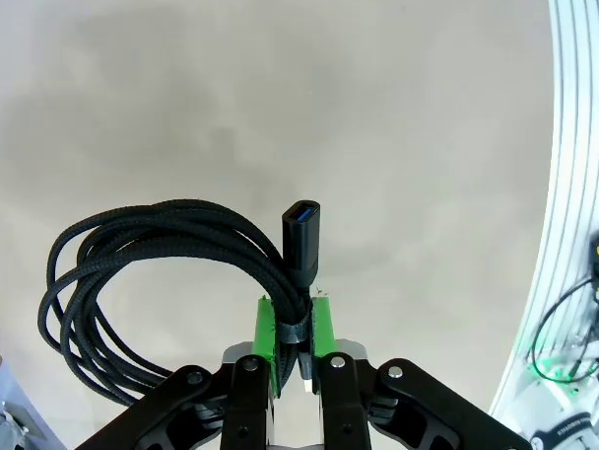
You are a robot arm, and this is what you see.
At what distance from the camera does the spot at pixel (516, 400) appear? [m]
0.53 m.
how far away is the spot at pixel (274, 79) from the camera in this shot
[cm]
21 cm.
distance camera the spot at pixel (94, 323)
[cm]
13 cm.
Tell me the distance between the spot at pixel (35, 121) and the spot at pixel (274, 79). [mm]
190 mm.
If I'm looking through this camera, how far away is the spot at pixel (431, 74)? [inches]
8 in.
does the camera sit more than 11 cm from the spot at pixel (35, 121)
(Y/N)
Y.
